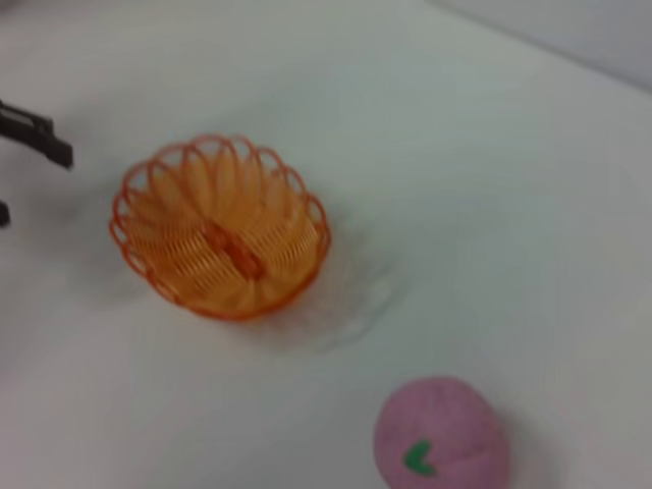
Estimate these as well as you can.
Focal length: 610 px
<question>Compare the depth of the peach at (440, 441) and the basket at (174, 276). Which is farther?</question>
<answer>The basket.</answer>
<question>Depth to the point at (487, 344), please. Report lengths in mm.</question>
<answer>Around 361 mm.</answer>
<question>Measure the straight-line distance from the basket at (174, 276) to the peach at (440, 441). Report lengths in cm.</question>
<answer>Around 21.0 cm.</answer>
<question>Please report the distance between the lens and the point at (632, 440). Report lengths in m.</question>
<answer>Around 0.312 m.</answer>
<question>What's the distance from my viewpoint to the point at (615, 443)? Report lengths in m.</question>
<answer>Around 0.313 m.</answer>
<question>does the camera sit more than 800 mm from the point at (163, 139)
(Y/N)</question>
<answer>N.</answer>
